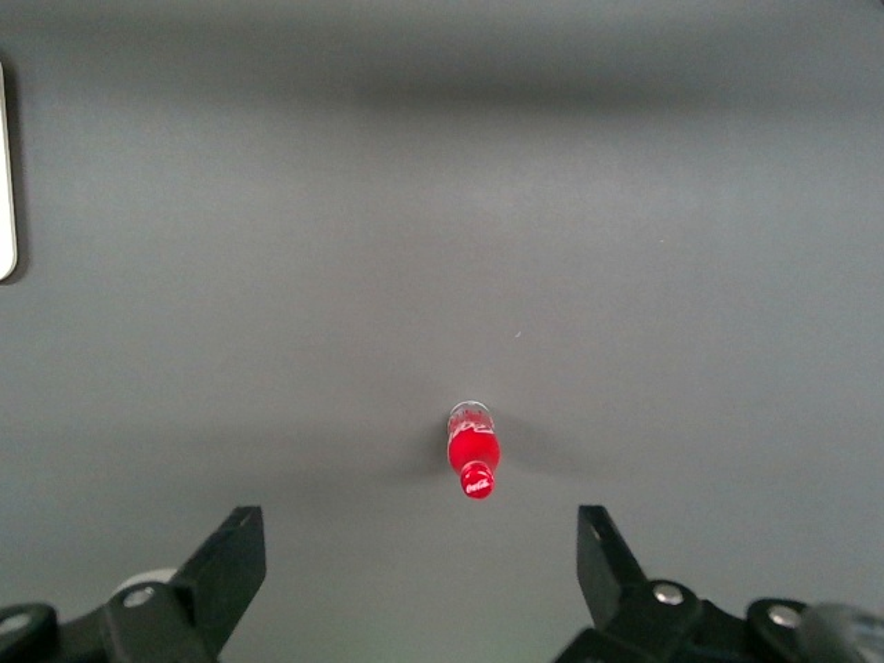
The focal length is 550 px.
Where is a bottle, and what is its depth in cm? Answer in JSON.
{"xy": [474, 449], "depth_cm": 55.7}
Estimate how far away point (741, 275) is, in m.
0.619
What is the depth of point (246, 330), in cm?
62.5
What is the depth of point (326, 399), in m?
0.637
